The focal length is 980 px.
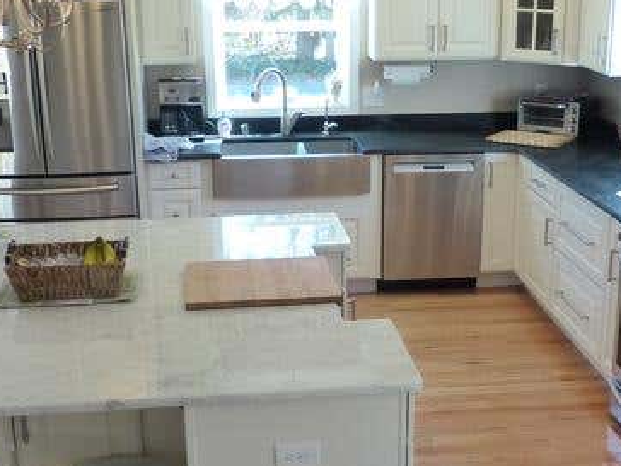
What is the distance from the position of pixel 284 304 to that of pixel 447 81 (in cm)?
337

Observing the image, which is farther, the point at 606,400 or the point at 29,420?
the point at 606,400

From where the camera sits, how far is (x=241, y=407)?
2598 millimetres

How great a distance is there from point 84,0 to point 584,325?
297 centimetres

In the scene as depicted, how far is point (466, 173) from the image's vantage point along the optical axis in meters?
5.59

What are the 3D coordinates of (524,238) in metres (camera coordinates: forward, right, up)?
(5.62, 1.24, -0.03)

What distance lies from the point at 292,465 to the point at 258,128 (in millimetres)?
3678

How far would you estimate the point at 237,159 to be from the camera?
543 cm

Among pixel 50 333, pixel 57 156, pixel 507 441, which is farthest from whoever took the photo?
pixel 57 156

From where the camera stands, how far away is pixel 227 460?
2643 mm

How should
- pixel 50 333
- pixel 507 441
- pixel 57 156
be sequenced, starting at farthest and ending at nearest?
pixel 57 156, pixel 507 441, pixel 50 333

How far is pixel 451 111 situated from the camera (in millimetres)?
6223

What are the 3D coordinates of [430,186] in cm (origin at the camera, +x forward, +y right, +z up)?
(559, 69, 26)

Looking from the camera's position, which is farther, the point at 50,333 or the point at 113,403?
the point at 50,333

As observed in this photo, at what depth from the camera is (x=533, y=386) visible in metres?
4.60

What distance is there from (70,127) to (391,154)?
1733mm

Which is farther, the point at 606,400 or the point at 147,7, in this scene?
the point at 147,7

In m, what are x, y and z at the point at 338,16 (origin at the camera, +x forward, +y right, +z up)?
(6.10, 0.18, 1.33)

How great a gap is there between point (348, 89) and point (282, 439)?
3.80m

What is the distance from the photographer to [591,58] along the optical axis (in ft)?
17.5

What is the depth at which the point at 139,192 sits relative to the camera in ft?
17.6

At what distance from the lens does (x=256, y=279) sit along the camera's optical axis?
10.9 ft

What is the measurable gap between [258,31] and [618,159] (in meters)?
2.29
